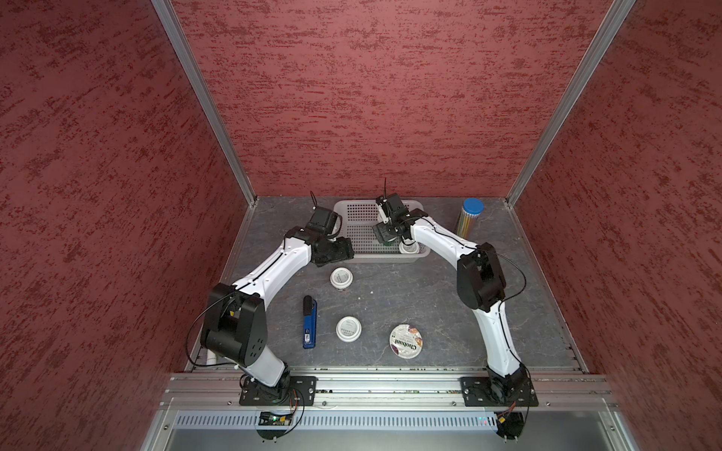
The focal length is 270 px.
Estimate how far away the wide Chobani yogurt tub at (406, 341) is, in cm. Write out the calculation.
Actual size: about 9.8 cm
Opposite edges: (389, 341), (422, 341)
Apparent size = 422 - 389 = 33 px
Depth = focal length * actual size / apparent size = 270 * 9.8 / 33 = 80.2 cm
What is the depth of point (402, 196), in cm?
126.6
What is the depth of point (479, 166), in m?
1.132
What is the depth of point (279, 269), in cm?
52.7
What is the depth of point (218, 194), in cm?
101.0
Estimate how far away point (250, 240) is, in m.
1.078
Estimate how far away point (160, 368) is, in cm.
73.2
